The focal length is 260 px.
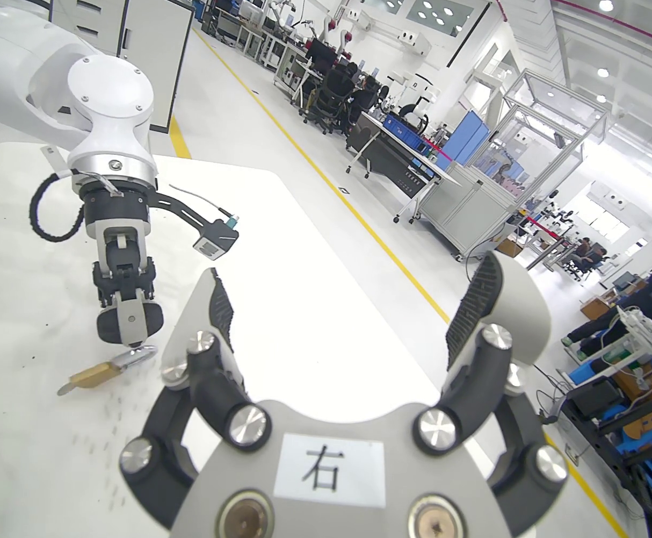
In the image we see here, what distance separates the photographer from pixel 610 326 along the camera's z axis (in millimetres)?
2406

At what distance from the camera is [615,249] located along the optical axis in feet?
14.524

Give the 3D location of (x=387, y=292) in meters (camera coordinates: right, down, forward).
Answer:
(0.494, 0.168, 1.980)

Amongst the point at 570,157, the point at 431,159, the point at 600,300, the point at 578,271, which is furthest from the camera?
the point at 578,271

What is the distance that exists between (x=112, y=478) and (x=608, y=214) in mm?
7074

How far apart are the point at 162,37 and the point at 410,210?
317.0cm

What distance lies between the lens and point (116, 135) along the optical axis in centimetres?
24.4

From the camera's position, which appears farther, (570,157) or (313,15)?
(313,15)

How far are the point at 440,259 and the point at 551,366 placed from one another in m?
1.417

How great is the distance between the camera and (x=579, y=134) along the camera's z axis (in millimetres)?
2164

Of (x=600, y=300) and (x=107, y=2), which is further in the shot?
(x=600, y=300)

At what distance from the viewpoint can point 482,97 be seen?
5266mm

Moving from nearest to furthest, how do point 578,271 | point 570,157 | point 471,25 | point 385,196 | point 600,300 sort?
1. point 570,157
2. point 385,196
3. point 600,300
4. point 471,25
5. point 578,271

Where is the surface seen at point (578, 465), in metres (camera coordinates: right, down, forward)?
(1.605, 1.269, 1.496)

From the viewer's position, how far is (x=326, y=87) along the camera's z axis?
411.0cm

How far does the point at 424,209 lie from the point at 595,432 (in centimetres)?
263.9

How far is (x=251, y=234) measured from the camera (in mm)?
559

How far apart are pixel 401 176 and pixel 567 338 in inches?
107.78

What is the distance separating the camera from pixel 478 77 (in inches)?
197.33

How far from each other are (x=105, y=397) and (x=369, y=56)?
7527 millimetres

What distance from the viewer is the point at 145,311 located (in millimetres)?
262

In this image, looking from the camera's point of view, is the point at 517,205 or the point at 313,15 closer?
the point at 517,205

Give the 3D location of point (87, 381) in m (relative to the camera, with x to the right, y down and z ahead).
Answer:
(-0.247, 0.117, 0.264)
